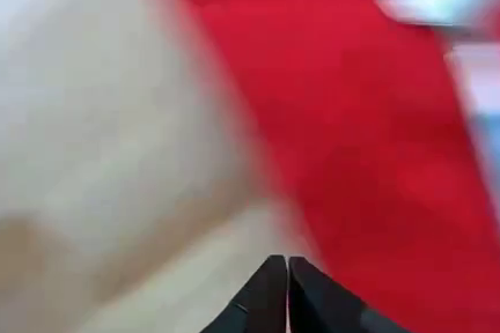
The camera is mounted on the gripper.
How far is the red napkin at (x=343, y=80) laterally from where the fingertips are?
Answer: right 1.8 cm
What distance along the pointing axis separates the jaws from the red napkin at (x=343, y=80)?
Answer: 2.4 cm
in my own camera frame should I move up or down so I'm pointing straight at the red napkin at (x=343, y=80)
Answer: up
